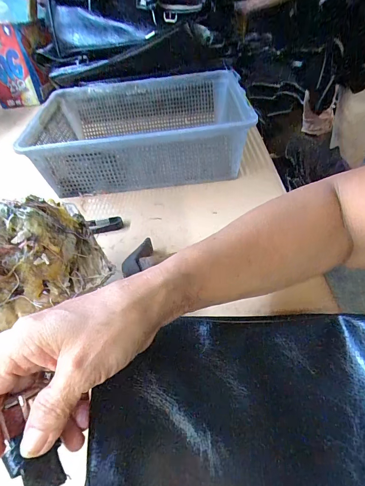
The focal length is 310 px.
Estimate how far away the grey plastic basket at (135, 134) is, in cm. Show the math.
Edges: (13, 146), (258, 120)
Actual span ≈ 38.2 cm
Span in pixels = √((258 − 13)² + (146 − 120)²) = 246 px
Depth = focal length × actual span ÷ span in pixels = 310 × 38.2 ÷ 246 = 48.1 cm
